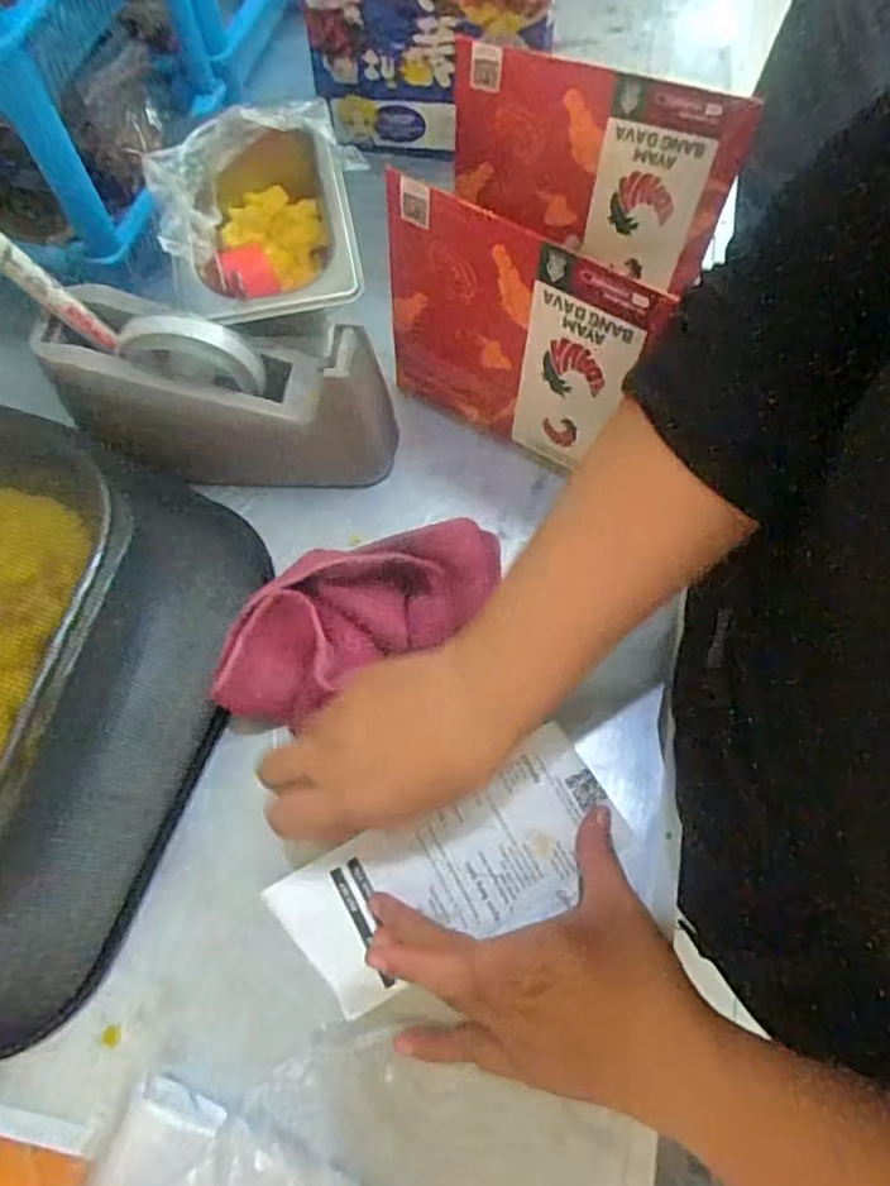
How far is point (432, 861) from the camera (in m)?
0.40
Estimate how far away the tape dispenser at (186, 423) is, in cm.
45.8
